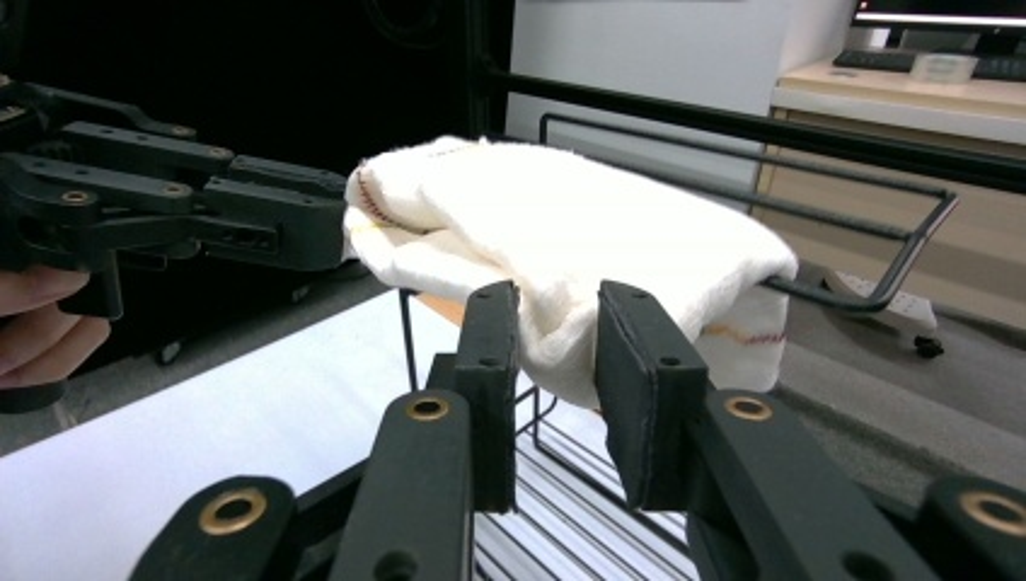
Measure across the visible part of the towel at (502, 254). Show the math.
True size ~ 14.2 cm
Edges: (348, 203), (782, 348)
Size in the image = sqrt((782 - 348)**2 + (348 - 203)**2) = 458 px
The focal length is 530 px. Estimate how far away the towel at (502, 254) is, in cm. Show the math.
Distance from the camera = focal length * true size / size in the image = 530 * 14.2 / 458 = 16.4 cm
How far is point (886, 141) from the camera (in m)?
0.825
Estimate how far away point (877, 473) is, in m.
1.160
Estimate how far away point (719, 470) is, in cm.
6.2
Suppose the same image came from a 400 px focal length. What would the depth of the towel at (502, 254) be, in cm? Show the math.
Distance from the camera = focal length * true size / size in the image = 400 * 14.2 / 458 = 12.4 cm
